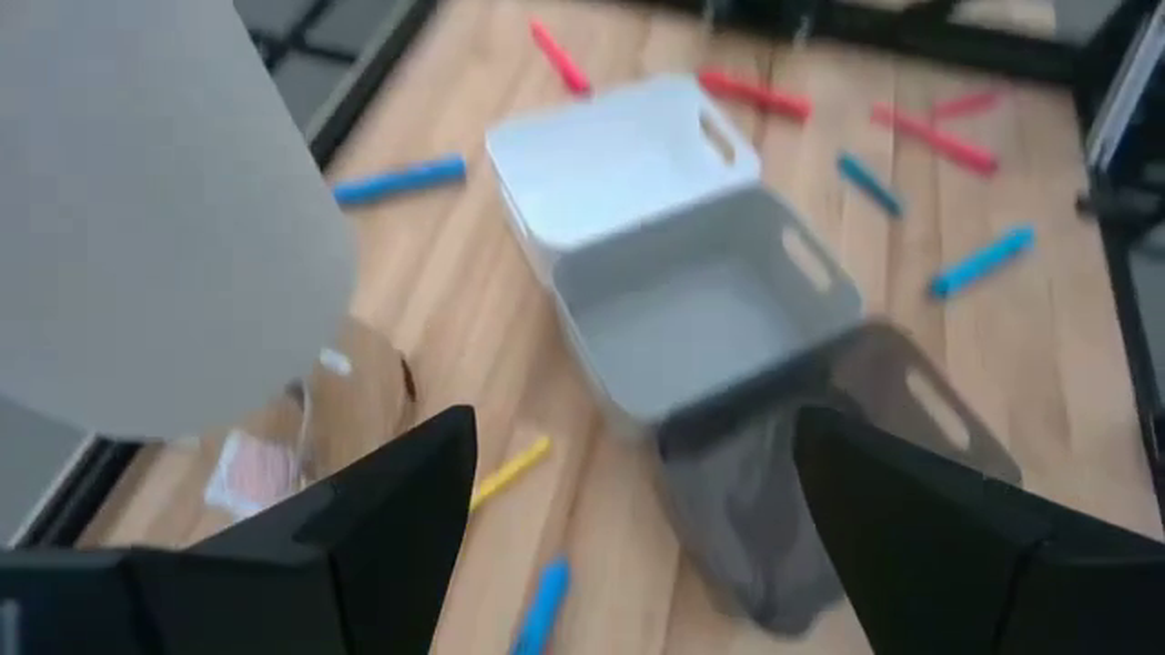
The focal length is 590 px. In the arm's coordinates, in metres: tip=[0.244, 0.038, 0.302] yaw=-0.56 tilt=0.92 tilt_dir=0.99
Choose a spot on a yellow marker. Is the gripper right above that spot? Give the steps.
Yellow marker: at (528, 457)
Where the gripper would land: (586, 631)
Offset right in the image: about -0.043 m
Offset up in the image: about 0.111 m
Image right, in the arm's axes = (cos(yaw), sin(yaw)) = (cos(-0.56), sin(-0.56)) = (0.847, -0.531)
Image up, in the arm's axes = (-sin(yaw), cos(yaw)) = (0.531, 0.847)
Move = offset right * image right + offset up * image up = -0.043 * (0.847, -0.531) + 0.111 * (0.531, 0.847) = (0.023, 0.117) m
Target = tip + move = (0.244, 0.038) + (0.023, 0.117) = (0.267, 0.155) m
Length of the move = sqrt(0.023^2 + 0.117^2) = 0.119 m
Lined up (within 0.02 m)? 0.119 >= 0.02, so no
